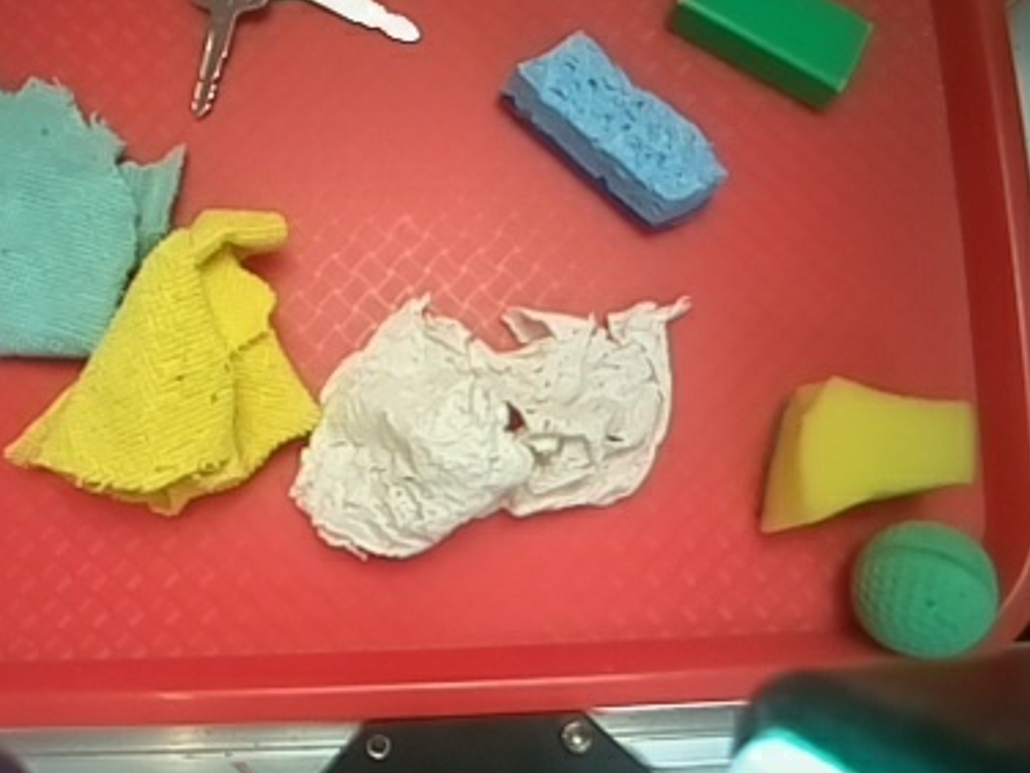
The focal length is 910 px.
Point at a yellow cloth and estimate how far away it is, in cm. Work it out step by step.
Location: (190, 393)
Endpoints: (117, 318), (285, 440)
Span in the image = sqrt((285 - 117)^2 + (440 - 318)^2) = 208 px
Real span: about 5.9 cm
Distance = focal length * real span / span in the image = 910 * 5.9 / 208 = 25.8 cm
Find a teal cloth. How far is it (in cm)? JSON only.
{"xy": [45, 220], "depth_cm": 28.0}
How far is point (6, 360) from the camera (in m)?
0.285
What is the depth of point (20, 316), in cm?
27.8
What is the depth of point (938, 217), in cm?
29.5
